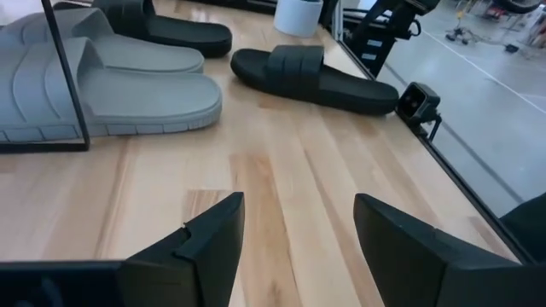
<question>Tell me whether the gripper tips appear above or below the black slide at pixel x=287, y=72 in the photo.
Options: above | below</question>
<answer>below</answer>
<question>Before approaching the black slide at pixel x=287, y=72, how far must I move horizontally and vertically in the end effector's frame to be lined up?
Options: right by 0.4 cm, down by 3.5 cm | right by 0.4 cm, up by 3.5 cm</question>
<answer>right by 0.4 cm, up by 3.5 cm</answer>
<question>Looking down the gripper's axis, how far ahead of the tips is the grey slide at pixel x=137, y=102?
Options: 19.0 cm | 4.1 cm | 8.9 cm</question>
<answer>19.0 cm</answer>
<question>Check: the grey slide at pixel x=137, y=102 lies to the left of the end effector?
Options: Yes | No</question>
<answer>Yes</answer>
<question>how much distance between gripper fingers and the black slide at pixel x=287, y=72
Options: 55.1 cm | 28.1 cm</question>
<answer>28.1 cm</answer>
